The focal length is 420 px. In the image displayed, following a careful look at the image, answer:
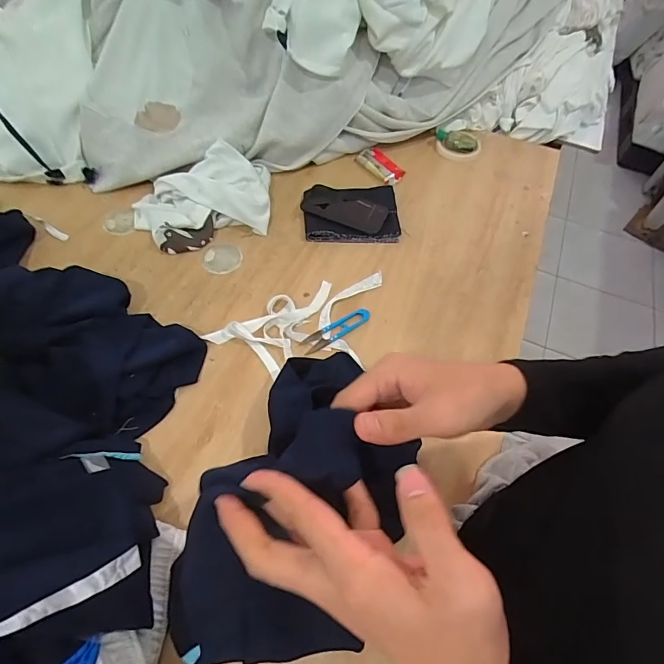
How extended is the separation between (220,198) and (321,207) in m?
0.18

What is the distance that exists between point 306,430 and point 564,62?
104.8 centimetres

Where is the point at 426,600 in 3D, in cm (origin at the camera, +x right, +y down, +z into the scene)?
(4.7, 13.3, 20.8)

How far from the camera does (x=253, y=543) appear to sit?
0.25 m

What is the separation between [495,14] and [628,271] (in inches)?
60.22

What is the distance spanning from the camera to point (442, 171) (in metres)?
0.87

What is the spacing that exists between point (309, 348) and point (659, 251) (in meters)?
2.14

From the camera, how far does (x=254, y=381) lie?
591mm

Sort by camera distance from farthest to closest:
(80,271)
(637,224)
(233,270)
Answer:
(637,224) > (233,270) > (80,271)

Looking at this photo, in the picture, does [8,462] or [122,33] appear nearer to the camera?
[8,462]

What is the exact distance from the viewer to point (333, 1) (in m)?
0.71

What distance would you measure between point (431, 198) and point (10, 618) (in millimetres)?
817

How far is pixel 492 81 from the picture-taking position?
89.8cm

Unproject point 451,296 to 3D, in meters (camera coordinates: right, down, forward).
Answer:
(0.200, -0.059, 0.700)

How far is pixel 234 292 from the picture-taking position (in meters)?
0.67

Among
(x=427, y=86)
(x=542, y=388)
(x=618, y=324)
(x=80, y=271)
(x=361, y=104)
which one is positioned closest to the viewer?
(x=542, y=388)

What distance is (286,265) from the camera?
71.1 cm

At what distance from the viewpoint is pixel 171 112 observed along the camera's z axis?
76.2 cm

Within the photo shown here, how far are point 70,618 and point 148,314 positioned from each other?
1.285 ft

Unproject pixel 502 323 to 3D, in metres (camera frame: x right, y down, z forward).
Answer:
(0.271, -0.014, 0.666)

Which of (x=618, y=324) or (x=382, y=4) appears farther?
(x=618, y=324)

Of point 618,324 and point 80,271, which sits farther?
point 618,324

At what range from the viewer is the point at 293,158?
833mm
